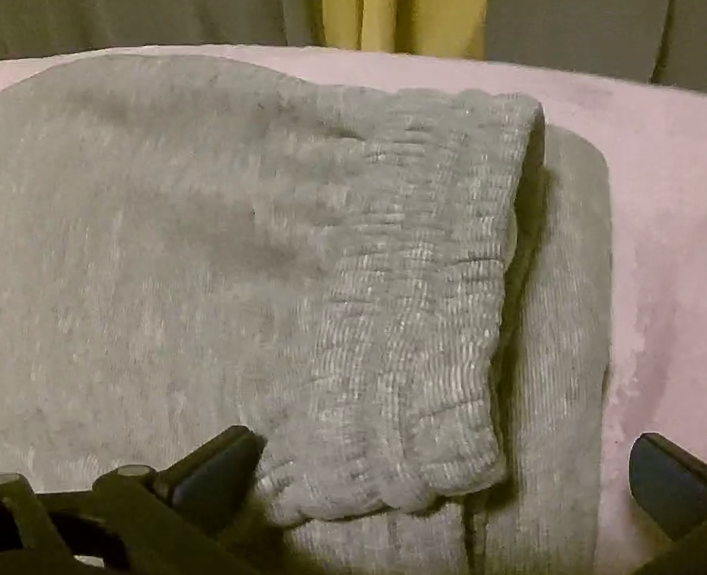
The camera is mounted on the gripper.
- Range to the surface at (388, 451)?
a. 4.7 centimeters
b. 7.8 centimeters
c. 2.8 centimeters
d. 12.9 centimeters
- d
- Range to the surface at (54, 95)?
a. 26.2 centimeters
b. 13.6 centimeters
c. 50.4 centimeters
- a
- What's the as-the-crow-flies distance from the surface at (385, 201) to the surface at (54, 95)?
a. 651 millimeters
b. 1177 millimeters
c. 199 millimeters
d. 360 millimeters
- c
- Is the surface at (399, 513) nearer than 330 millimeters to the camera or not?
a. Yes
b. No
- a
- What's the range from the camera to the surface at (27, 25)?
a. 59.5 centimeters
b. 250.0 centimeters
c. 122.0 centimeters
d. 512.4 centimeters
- c
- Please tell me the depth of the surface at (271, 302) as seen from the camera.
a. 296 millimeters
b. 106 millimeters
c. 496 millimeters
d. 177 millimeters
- d
